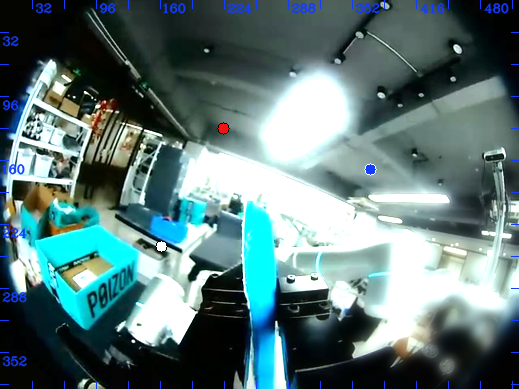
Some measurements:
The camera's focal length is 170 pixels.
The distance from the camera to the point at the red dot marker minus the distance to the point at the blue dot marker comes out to 4.7 ft.
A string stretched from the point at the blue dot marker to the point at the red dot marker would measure 16.1 ft.
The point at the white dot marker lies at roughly 3.8 ft from the camera.
